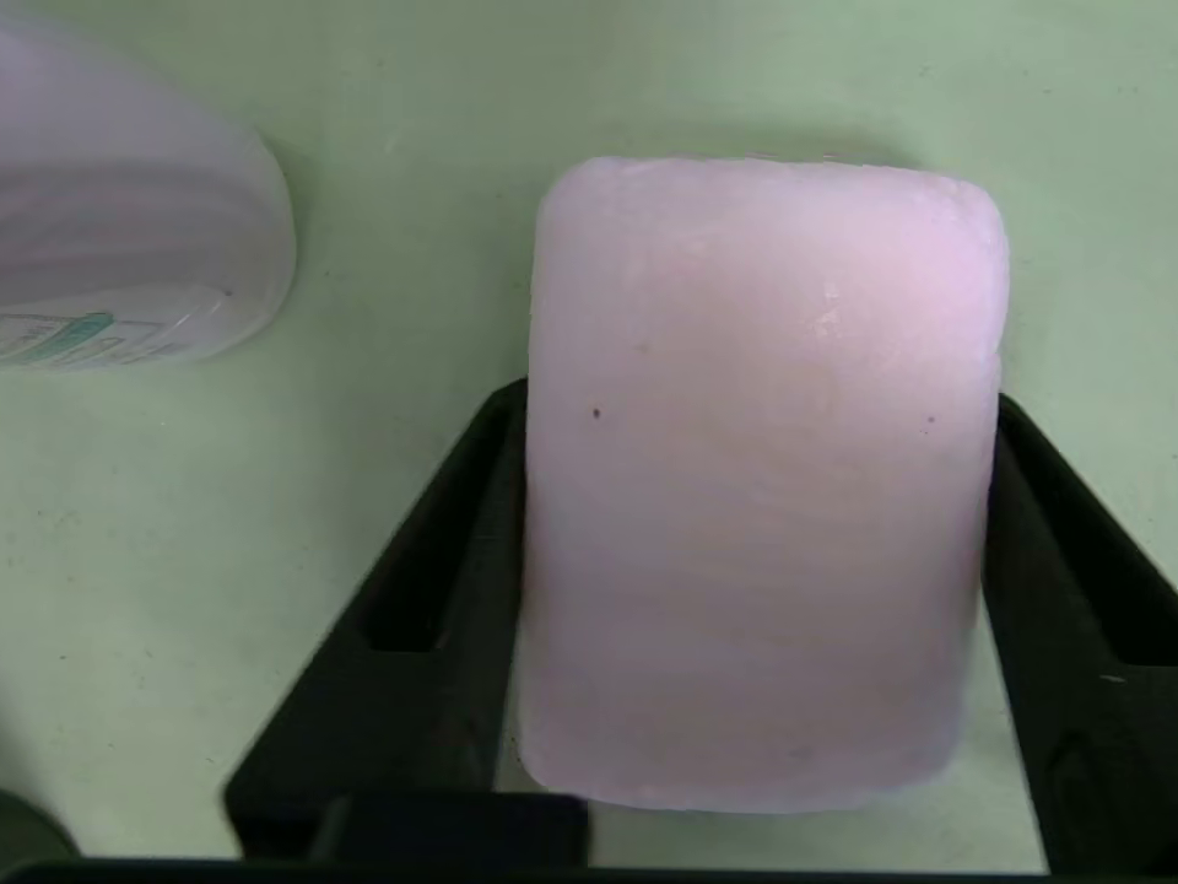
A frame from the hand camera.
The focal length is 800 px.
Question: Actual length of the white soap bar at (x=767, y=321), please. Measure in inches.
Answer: 3.4 in

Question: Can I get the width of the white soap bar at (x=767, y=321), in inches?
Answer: 2.4 in

